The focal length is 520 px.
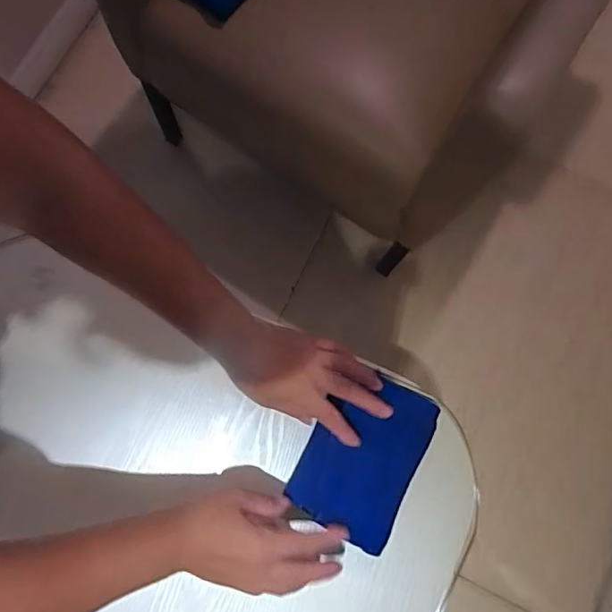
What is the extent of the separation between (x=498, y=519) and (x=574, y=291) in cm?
55.2

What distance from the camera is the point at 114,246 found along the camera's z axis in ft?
1.208

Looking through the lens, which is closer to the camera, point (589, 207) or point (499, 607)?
point (499, 607)

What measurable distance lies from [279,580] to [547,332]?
3.352 ft

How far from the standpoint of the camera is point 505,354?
1.202 metres

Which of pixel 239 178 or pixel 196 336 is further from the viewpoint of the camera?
pixel 239 178

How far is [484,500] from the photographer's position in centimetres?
110.6

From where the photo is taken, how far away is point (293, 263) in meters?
1.185

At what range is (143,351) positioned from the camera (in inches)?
21.64

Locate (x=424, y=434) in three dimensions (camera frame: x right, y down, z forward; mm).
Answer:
(115, 125, 529)

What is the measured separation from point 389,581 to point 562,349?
0.898 metres

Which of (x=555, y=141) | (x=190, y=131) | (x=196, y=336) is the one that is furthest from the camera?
(x=555, y=141)

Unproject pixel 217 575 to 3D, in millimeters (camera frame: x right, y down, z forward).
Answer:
(-75, 223, 444)

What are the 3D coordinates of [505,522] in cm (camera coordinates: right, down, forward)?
(40.9, 44.6, 114.4)

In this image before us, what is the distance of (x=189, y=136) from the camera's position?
111.3 centimetres

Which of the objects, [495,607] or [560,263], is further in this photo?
[560,263]

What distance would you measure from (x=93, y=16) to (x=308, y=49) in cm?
70.5

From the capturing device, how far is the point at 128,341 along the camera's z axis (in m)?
0.551

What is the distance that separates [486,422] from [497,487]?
136mm

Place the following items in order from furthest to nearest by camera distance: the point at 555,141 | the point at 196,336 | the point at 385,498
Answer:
the point at 555,141, the point at 385,498, the point at 196,336

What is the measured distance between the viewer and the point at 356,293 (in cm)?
113.9

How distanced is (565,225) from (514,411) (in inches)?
17.92

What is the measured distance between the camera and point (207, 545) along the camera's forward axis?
41.7 cm
